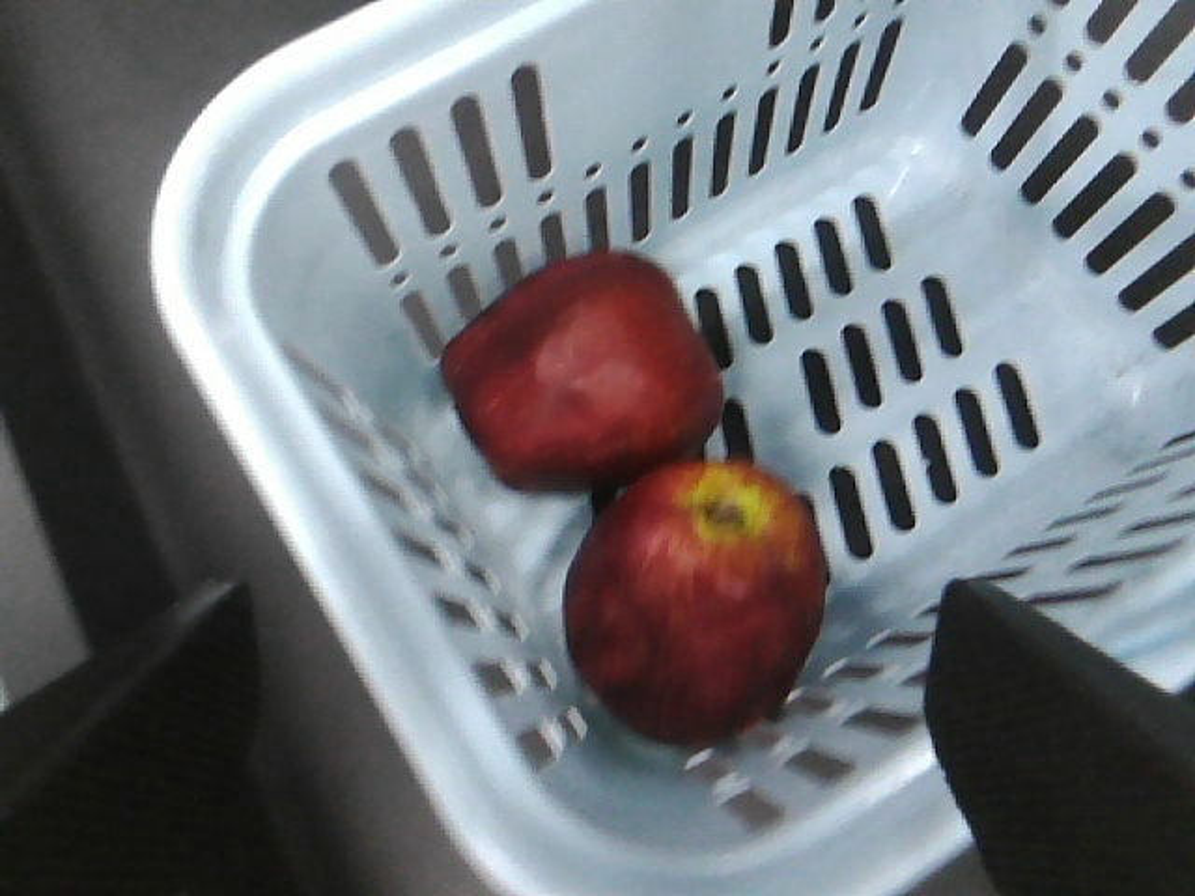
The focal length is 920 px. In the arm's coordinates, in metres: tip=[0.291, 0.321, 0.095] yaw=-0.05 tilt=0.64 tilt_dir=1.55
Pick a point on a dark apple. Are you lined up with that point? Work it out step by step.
Dark apple: at (583, 381)
Where the gripper would land if lowered vertically: (597, 661)
Error right in the image ≈ -0.005 m
Error up in the image ≈ 0.078 m
Image right, in the arm's axes = (cos(yaw), sin(yaw)) = (cos(-0.05), sin(-0.05)) = (0.999, -0.050)
Image up, in the arm's axes = (-sin(yaw), cos(yaw)) = (0.050, 0.999)
Move = error right × image right + error up × image up = -0.005 × (0.999, -0.050) + 0.078 × (0.050, 0.999) = (-0.001, 0.078) m
Target = tip + move = (0.291, 0.321) + (-0.001, 0.078) = (0.290, 0.399) m
Length of the move = √((-0.001)² + 0.078²) = 0.078 m
Lined up (within 0.02 m)? 0.078 ≥ 0.02, so no
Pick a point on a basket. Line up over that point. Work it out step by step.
Basket: at (915, 210)
Where the gripper would land if lowered vertically: (597, 661)
Error right in the image ≈ 0.120 m
Error up in the image ≈ 0.169 m
Image right, in the arm's axes = (cos(yaw), sin(yaw)) = (cos(-0.05), sin(-0.05)) = (0.999, -0.050)
Image up, in the arm's axes = (-sin(yaw), cos(yaw)) = (0.050, 0.999)
Move = error right × image right + error up × image up = 0.120 × (0.999, -0.050) + 0.169 × (0.050, 0.999) = (0.128, 0.163) m
Target = tip + move = (0.291, 0.321) + (0.128, 0.163) = (0.419, 0.484) m
Length of the move = √(0.128² + 0.163²) = 0.207 m
Lined up before the move (within 0.02 m)? 0.207 ≥ 0.02, so no
